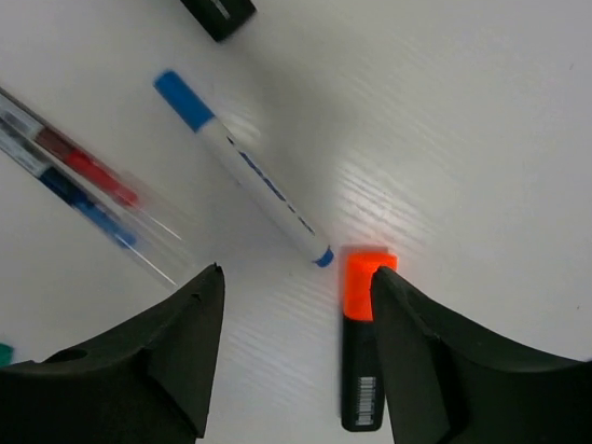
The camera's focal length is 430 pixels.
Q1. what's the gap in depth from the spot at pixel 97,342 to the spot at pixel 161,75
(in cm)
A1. 11.3 cm

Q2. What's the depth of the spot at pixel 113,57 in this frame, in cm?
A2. 19.8 cm

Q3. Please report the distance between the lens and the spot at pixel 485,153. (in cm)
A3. 21.5 cm

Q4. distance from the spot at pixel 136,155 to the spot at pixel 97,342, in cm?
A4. 14.3 cm

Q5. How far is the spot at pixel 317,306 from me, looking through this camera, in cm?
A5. 23.2 cm

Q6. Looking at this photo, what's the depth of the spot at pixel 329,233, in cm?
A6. 22.3 cm

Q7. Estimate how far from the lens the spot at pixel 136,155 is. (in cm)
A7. 20.9 cm

